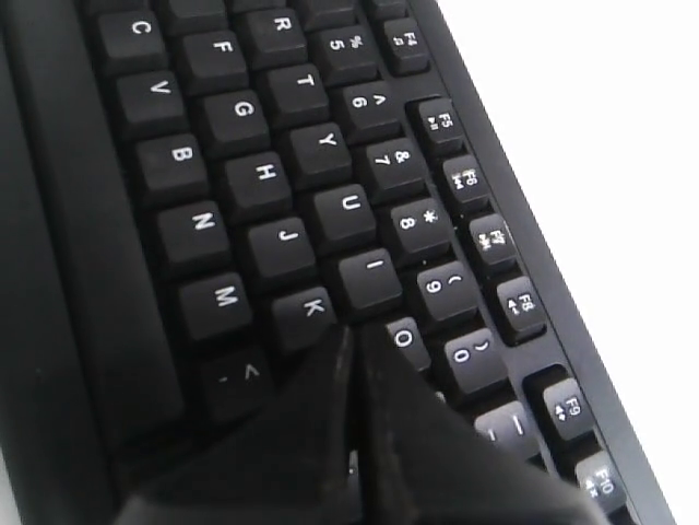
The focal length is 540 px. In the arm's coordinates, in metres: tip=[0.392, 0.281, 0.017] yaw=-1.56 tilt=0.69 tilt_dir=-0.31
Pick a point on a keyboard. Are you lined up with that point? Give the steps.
Keyboard: pixel (265, 172)
Spot straight below the gripper: (345, 392)
Gap right in the image: about -0.021 m
Gap up in the image: about 0.054 m
Image right, in the arm's axes = (cos(yaw), sin(yaw)) = (cos(-1.56), sin(-1.56)) = (0.011, -1.000)
Image up, in the arm's axes = (-sin(yaw), cos(yaw)) = (1.000, 0.011)
Move = gap right * image right + gap up * image up = -0.021 * (0.011, -1.000) + 0.054 * (1.000, 0.011) = (0.054, 0.022) m
Target = tip + move = (0.392, 0.281) + (0.054, 0.022) = (0.446, 0.303) m
Length of the move = sqrt(0.054^2 + 0.022^2) = 0.058 m
Lined up (within 0.02 m)? 0.058 >= 0.02, so no
